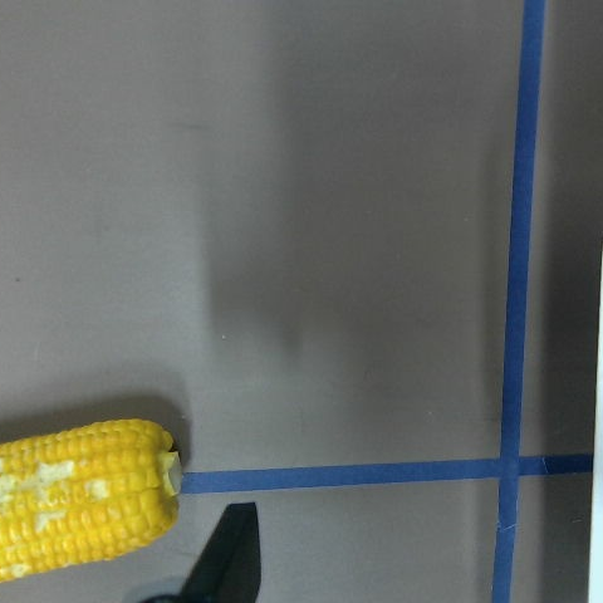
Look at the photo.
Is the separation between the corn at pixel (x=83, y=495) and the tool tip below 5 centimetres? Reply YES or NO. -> NO
